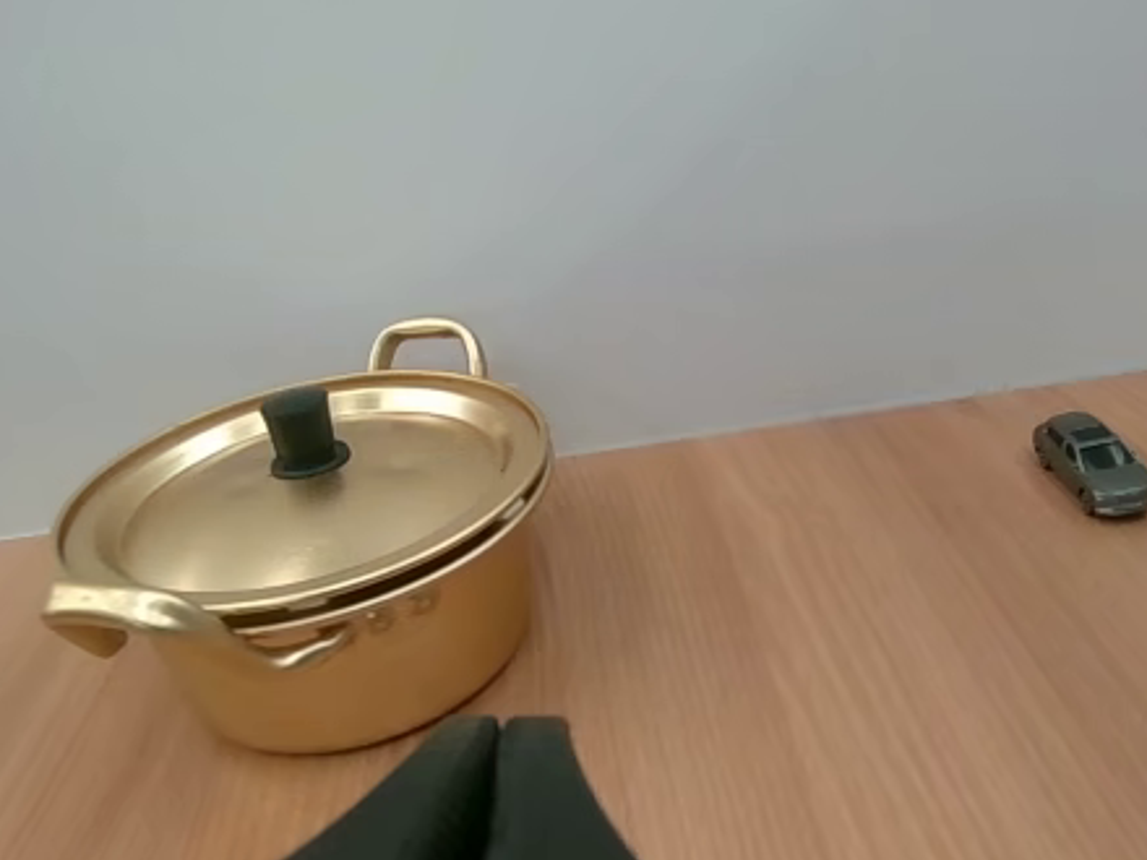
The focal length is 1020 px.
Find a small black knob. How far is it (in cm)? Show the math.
Position in the image: (298, 415)
Edge pixels: (293, 388), (314, 474)
Size in the image = sqrt((314 - 293)**2 + (474 - 388)**2) = 89 px
True size ~ 3.0 cm
Depth = focal length * true size / size in the image = 1020 * 3.0 / 89 = 34.4 cm
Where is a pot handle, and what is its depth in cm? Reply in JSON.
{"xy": [415, 329], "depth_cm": 42.9}
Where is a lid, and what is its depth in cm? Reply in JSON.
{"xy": [293, 499], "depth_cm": 33.0}
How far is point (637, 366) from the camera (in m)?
0.485
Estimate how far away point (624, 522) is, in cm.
44.2
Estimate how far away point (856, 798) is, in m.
0.292
